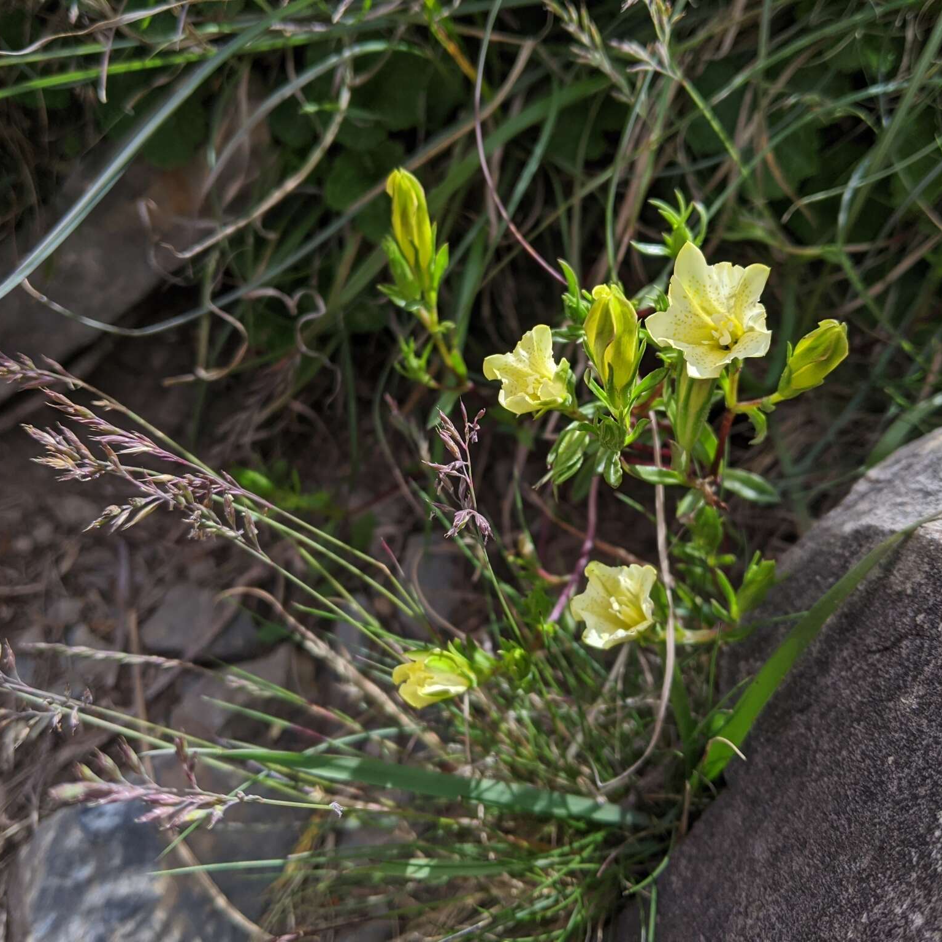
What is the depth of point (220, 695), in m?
0.528
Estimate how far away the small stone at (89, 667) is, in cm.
53.2
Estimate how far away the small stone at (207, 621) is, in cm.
54.0
